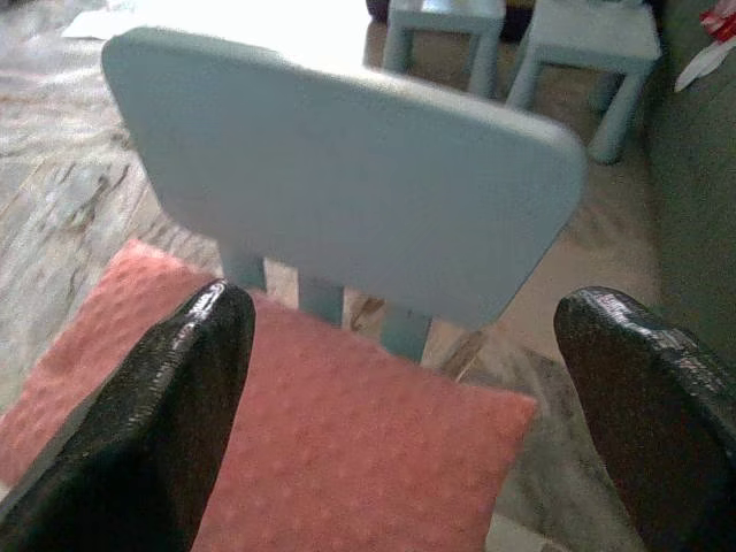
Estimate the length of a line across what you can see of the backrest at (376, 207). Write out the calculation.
Actual span ≈ 34.8 cm
Edge pixels: (132, 132), (539, 257)
Span in pixels = sqrt((539 - 132)^2 + (257 - 132)^2) = 426 px
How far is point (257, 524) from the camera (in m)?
0.308
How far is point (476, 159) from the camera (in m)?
0.300
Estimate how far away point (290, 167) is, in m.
0.361
